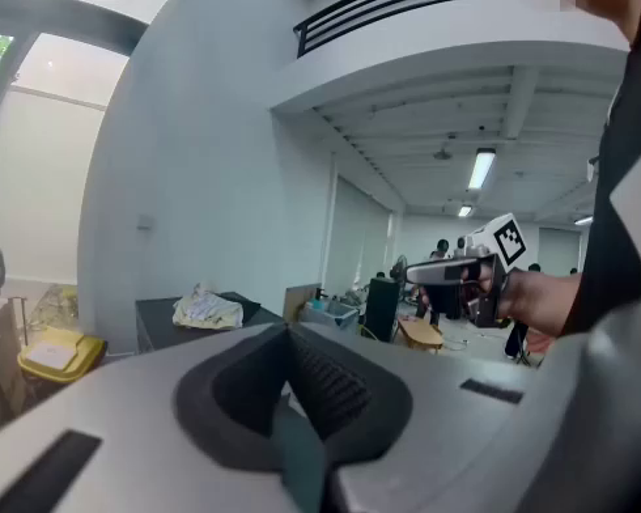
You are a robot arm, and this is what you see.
Query: Looking at this photo, is the spot at column 134, row 109 or the spot at column 414, row 185 farther from where the picture was taken?
Result: The spot at column 414, row 185
Query: What distance separates the spot at column 336, row 148 from the camera?
Result: 7.7 feet
Query: Taking depth into account, what's the distance between the spot at column 415, row 185 and the spot at column 327, row 310?
Result: 10.5 feet
Query: How much distance separates the camera from the spot at column 415, row 185?
Result: 12.6 feet
Query: Say which is nearer to the lens: the spot at column 440, row 178 or the spot at column 229, row 134.
Result: The spot at column 229, row 134
Query: Depth reading at the spot at column 327, row 310?
Result: 7.7 feet
